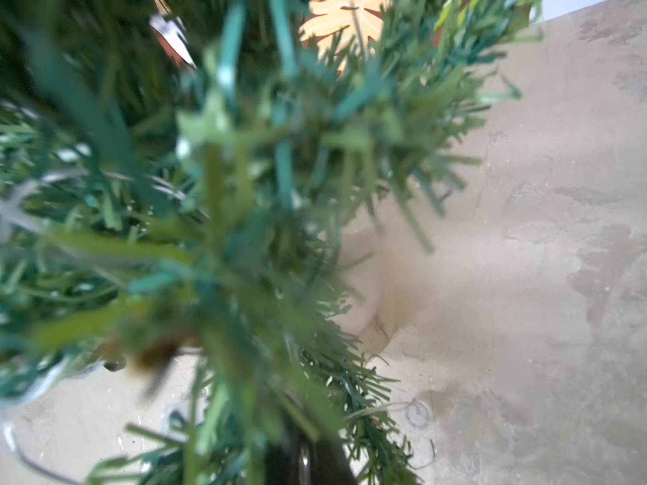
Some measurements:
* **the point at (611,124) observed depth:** 25.5 centimeters
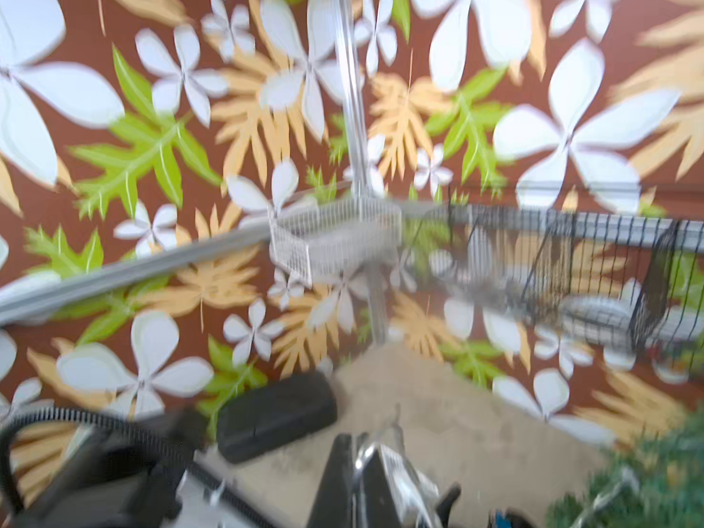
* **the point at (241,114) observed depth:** 65.6 centimeters
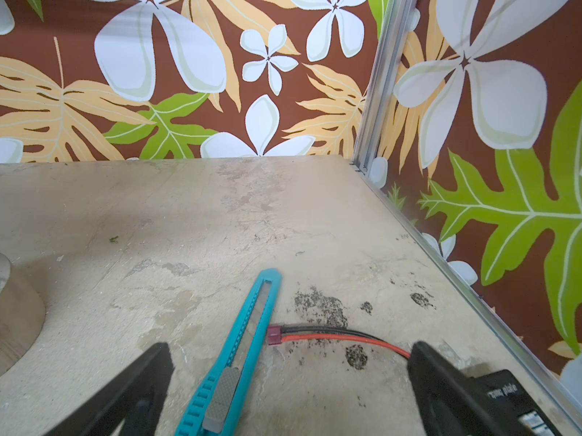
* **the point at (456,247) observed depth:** 35.3 centimeters
